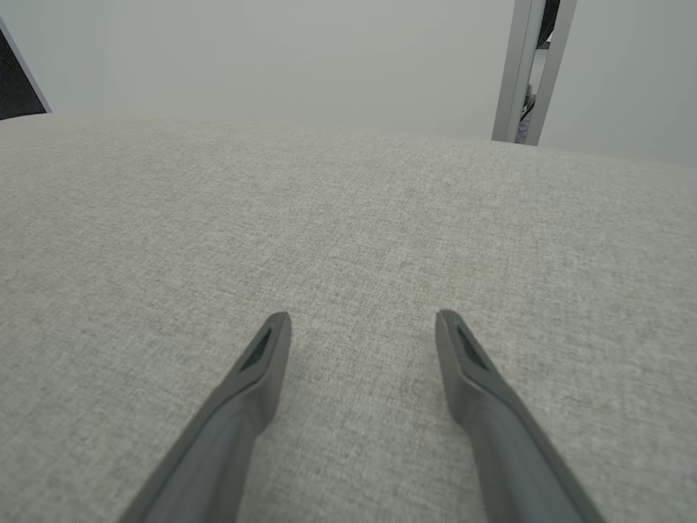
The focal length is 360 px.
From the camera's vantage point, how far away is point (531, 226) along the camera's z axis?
0.15m

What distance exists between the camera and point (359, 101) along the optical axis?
1.738 feet

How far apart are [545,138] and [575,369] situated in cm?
46.2

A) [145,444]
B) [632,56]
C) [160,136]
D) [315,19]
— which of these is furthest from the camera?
[315,19]

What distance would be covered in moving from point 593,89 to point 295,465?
51.4cm

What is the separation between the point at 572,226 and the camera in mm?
154

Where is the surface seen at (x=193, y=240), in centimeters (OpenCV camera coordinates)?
(-6.8, -0.9, 15.9)

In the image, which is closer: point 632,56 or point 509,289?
point 509,289

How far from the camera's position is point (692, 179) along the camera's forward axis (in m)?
0.19

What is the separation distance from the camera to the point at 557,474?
0.06 meters

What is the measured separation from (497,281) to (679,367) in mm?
57

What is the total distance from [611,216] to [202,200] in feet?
0.65

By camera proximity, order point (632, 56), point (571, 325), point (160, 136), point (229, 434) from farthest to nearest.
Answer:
point (632, 56) > point (160, 136) > point (571, 325) > point (229, 434)

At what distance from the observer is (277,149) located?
0.782 ft

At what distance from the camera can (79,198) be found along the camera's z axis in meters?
0.20

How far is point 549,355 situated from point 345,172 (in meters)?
0.14

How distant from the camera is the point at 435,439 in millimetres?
89

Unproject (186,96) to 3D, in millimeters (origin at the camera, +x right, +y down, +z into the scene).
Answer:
(-287, -293, 642)

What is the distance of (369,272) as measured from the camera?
13.6 centimetres

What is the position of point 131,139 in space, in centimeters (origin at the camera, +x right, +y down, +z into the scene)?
(-16.2, -9.1, 27.2)

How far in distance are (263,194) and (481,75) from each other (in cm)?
39.4

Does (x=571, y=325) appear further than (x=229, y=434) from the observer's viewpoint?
Yes

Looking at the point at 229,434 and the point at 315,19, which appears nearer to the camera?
the point at 229,434
